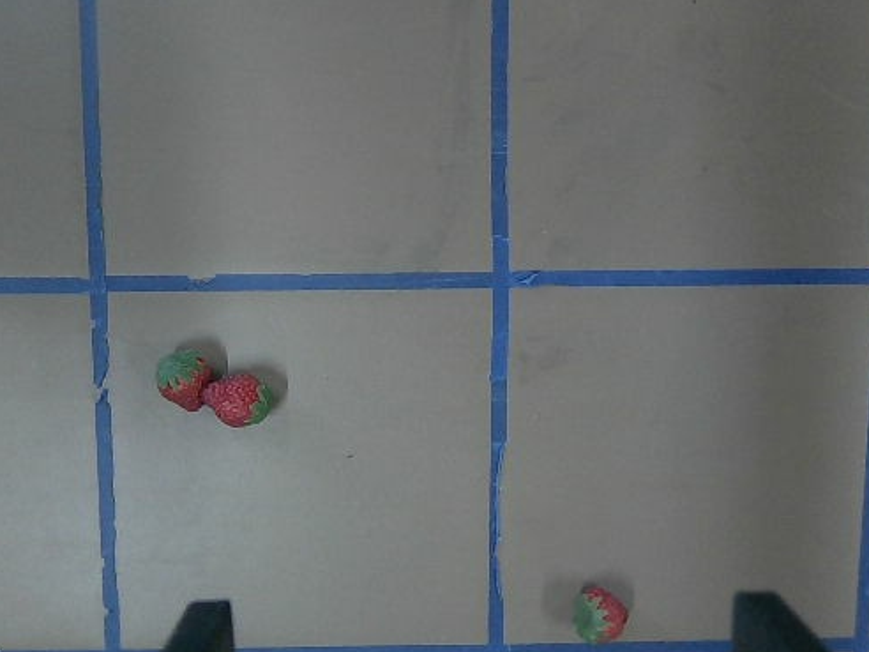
Measured against the claw, the strawberry at x=184, y=371 lies left.
Depth-wise, along the approach, the strawberry at x=184, y=371 lies in front of the fingers by 31 cm.
